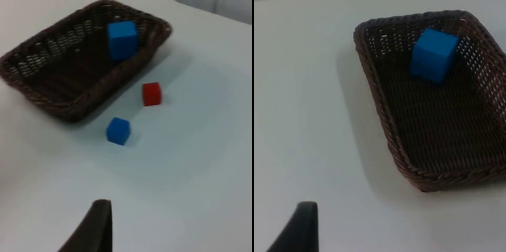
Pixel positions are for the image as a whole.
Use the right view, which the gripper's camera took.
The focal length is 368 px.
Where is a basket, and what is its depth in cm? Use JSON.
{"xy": [373, 95], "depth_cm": 46.7}
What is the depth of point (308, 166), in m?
0.475
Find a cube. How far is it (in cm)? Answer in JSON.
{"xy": [434, 55], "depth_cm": 51.3}
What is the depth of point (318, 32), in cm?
66.1
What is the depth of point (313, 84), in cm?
57.5
